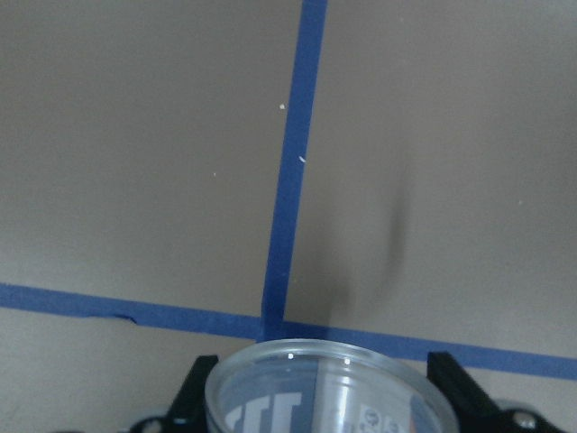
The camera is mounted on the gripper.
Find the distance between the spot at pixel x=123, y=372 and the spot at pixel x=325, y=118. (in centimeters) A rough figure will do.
14
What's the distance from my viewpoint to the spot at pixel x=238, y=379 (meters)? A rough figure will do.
0.15
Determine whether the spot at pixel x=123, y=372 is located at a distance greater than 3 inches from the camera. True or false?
true
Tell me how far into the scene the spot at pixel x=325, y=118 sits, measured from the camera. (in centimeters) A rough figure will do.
18
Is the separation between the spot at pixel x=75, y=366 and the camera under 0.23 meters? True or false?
true
